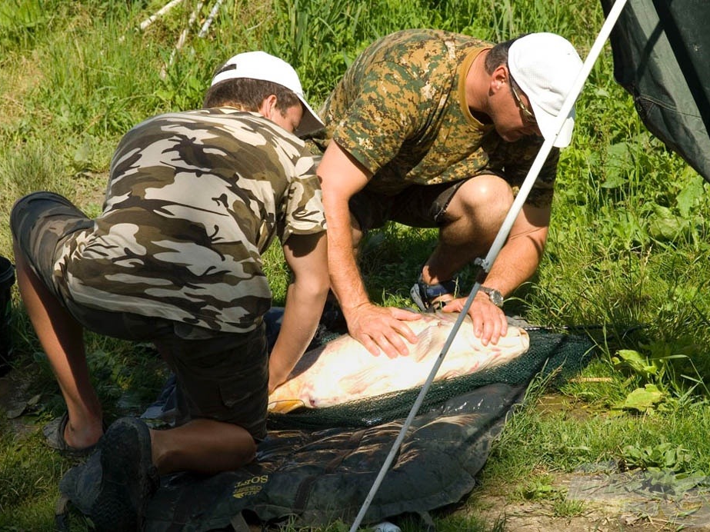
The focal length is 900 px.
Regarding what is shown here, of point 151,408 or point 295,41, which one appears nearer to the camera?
point 151,408

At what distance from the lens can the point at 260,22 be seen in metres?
6.73

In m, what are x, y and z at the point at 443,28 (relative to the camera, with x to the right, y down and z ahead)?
(0.61, -1.65, 6.25)

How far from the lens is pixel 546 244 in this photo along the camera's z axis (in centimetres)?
490

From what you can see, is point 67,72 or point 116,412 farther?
point 67,72

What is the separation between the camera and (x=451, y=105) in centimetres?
415

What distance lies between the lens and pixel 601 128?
18.3 feet

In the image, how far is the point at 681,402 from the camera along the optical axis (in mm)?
3516

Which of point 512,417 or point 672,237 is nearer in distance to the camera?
point 512,417

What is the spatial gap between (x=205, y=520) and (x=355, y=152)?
1709 millimetres

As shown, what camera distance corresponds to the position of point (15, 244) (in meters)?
3.28

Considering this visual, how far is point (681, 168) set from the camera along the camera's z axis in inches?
201

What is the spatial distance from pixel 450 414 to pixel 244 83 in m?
1.51

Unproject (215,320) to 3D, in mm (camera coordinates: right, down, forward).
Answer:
(-436, 171, 2798)

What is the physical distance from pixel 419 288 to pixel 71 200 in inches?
95.8

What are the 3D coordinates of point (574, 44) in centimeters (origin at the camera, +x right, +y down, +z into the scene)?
(159, -160, 654)

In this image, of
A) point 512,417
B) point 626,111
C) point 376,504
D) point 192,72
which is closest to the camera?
point 376,504

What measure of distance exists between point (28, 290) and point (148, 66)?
3868mm

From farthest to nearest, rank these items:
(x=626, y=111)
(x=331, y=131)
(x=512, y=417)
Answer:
(x=626, y=111)
(x=331, y=131)
(x=512, y=417)

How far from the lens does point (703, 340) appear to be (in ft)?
12.6

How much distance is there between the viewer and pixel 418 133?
4.19 meters

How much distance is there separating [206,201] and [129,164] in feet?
0.96

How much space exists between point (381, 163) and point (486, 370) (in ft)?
3.29
